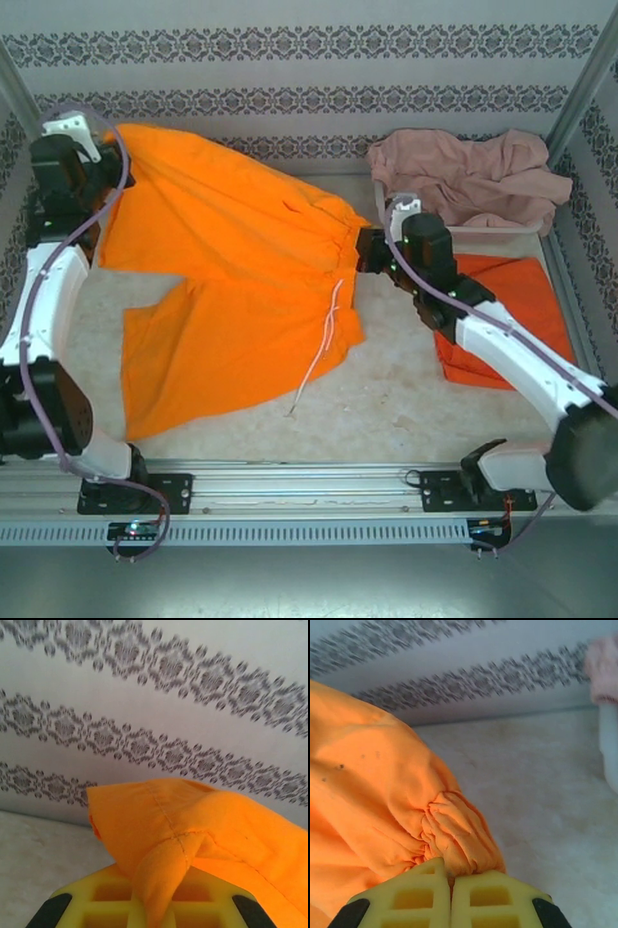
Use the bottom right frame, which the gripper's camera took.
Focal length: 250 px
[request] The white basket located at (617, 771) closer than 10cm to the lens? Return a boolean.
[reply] false
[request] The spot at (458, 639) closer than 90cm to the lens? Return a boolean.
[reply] true
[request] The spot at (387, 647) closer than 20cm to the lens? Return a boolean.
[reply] false
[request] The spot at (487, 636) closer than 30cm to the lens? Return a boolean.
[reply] false
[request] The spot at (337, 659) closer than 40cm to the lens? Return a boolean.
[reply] false
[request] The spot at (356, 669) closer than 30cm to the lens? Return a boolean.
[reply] false
